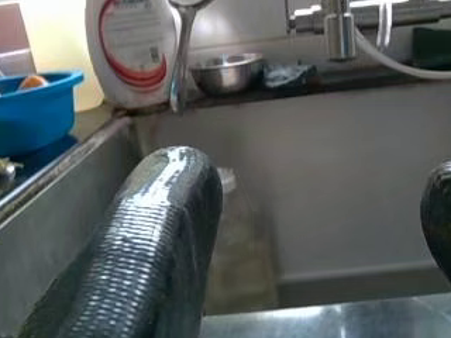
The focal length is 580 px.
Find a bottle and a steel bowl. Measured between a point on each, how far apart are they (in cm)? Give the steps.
Bottle: at (51, 2), depth ≈ 60.0 cm
Steel bowl: at (230, 73), depth ≈ 58.5 cm
Difference in the image plane ≈ 20.5 cm
Depth difference = 60.0 - 58.5 = 1.5 cm
Distance = √(difference in the image plane² + depth difference²) = √(20.5² + 1.5²) = 20.6 cm
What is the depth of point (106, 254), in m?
0.064
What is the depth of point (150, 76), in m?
0.588
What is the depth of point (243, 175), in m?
0.610
